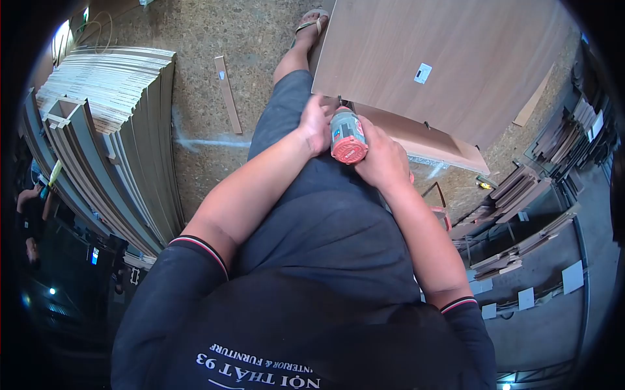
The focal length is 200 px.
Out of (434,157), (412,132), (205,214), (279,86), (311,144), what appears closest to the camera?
(205,214)

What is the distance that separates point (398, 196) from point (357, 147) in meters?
0.103

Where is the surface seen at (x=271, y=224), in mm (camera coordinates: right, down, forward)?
(-71, 43, 292)

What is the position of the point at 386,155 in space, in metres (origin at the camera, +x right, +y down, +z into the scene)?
(0.109, -0.067, 0.313)

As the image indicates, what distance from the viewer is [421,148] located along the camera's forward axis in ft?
1.939

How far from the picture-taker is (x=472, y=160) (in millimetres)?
640

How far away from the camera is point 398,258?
9.93 inches

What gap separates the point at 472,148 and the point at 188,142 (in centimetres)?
169.3

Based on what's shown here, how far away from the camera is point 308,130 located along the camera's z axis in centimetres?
34.3

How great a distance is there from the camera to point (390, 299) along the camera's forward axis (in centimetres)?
20.3

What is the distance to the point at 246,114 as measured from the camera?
40.92 inches

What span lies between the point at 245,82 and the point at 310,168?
0.803 metres

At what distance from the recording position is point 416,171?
147.6 centimetres

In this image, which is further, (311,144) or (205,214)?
(311,144)

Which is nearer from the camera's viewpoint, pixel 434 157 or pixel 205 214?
pixel 205 214

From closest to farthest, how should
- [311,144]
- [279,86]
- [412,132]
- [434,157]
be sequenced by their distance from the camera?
1. [311,144]
2. [279,86]
3. [434,157]
4. [412,132]

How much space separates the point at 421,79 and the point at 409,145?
0.262m

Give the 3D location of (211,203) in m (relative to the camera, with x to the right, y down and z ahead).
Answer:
(-0.149, 0.010, 0.250)

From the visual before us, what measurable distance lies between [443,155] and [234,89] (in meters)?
1.015

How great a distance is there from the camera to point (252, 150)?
1.281 feet

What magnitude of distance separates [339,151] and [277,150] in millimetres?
100

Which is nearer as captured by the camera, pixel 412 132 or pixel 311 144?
pixel 311 144

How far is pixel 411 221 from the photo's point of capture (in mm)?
302
